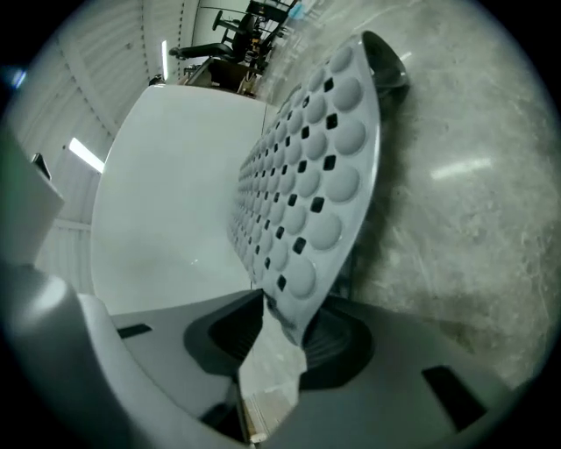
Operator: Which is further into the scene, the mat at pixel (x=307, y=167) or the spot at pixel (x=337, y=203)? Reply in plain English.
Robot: The mat at pixel (x=307, y=167), it's more distant.
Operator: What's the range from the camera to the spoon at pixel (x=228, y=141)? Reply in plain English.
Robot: This photo doesn't show any spoon.
